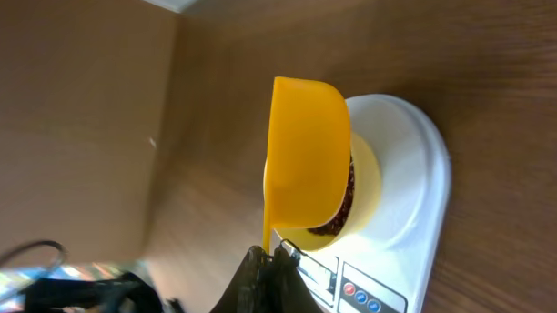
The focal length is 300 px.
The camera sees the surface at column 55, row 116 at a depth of 78.1 centimetres.
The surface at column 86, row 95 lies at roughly 80.8 centimetres from the camera.
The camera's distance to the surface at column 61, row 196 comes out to 82.8 centimetres.
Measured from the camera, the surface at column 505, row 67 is 21.8 centimetres away.
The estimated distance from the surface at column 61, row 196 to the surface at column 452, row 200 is 96.8 centimetres.
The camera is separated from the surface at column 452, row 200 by 23.7 centimetres.
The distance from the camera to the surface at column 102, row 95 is 83.1 centimetres.
